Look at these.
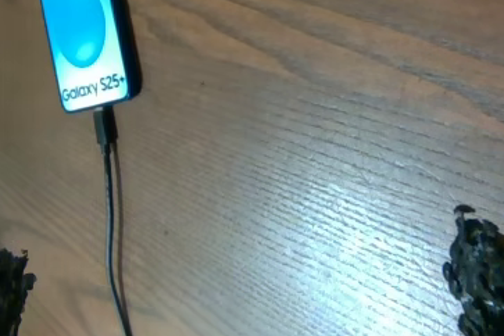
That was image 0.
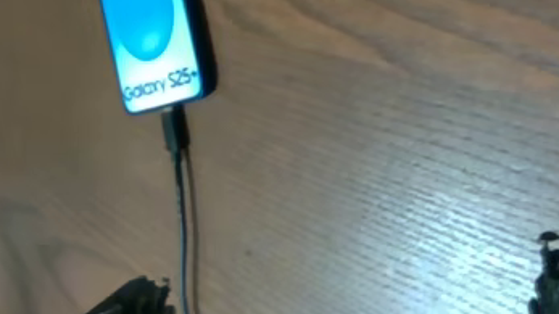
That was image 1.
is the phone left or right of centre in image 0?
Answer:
Left.
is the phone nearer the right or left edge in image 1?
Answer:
Left.
